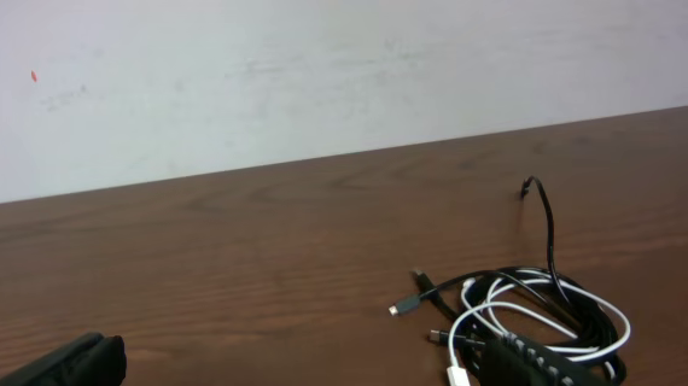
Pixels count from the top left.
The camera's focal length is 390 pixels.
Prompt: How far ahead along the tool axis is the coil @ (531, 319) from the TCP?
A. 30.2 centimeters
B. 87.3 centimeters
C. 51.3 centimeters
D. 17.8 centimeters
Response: D

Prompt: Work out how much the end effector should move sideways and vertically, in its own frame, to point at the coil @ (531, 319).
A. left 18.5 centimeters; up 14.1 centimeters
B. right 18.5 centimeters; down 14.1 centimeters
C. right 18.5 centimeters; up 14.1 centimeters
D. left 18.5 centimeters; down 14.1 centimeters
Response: B

